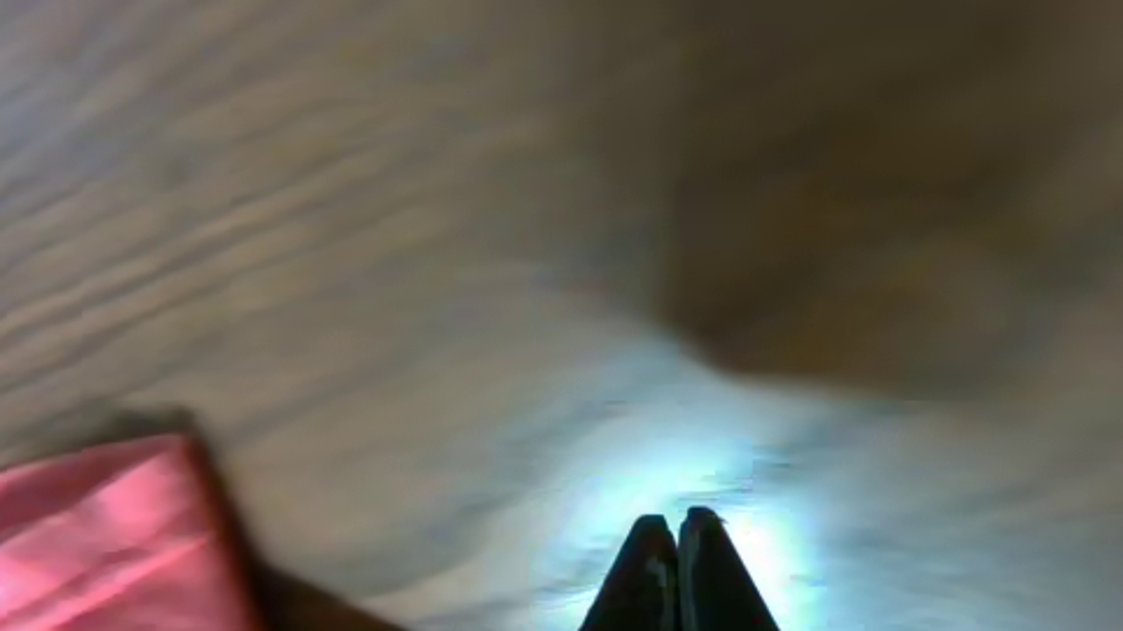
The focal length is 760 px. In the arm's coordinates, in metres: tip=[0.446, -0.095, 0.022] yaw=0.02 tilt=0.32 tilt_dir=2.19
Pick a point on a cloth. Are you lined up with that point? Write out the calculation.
Cloth: at (96, 625)
Going straight down, the gripper lands at: (705, 476)
Error right in the image ≈ -0.113 m
Error up in the image ≈ -0.034 m
Image right, in the arm's axes = (cos(yaw), sin(yaw)) = (cos(0.02), sin(0.02)) = (1.000, 0.020)
Image up, in the arm's axes = (-sin(yaw), cos(yaw)) = (-0.020, 1.000)
Move = error right × image right + error up × image up = -0.113 × (1.000, 0.020) + (-0.034) × (-0.020, 1.000) = (-0.112, -0.036) m
Target = tip + move = (0.446, -0.095) + (-0.112, -0.036) = (0.334, -0.131) m
Distance to move = √((-0.112)² + (-0.036)²) = 0.118 m
Lined up (within 0.02 m)? 0.118 ≥ 0.02, so no
